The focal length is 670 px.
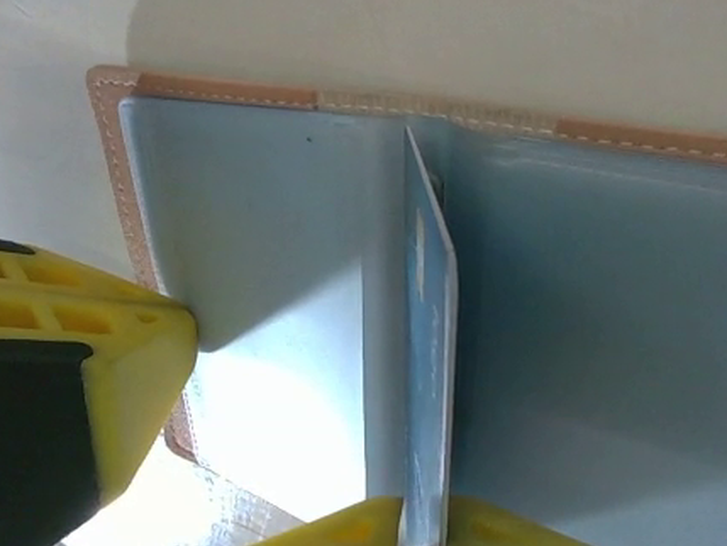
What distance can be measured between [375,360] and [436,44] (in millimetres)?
58

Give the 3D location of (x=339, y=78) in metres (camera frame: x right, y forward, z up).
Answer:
(-0.004, 0.118, 0.034)

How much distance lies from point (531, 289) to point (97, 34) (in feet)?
0.348

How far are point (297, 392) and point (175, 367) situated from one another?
0.026 m

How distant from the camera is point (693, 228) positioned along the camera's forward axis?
94mm

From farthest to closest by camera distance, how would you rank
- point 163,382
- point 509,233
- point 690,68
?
point 163,382 → point 509,233 → point 690,68

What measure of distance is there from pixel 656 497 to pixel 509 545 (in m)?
0.050

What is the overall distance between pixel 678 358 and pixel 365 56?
2.79 inches

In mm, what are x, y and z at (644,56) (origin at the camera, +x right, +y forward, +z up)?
(39, 90, 30)

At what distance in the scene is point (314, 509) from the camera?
6.47 inches

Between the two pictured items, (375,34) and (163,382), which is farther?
(163,382)

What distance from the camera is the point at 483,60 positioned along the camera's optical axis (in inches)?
4.03

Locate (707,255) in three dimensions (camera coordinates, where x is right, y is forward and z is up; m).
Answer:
(0.050, 0.094, 0.003)

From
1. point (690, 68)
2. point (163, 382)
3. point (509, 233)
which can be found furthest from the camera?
point (163, 382)

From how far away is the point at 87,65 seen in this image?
5.95 inches

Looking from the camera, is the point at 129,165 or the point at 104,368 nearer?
the point at 104,368

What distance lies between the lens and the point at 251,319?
0.145 m

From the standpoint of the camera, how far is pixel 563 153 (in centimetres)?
10.1

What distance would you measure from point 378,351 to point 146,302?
2.14 inches

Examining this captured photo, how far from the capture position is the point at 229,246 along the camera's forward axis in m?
0.140

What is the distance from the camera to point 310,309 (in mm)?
134

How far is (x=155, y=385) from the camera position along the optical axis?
13.5cm

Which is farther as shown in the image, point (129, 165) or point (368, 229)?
point (129, 165)
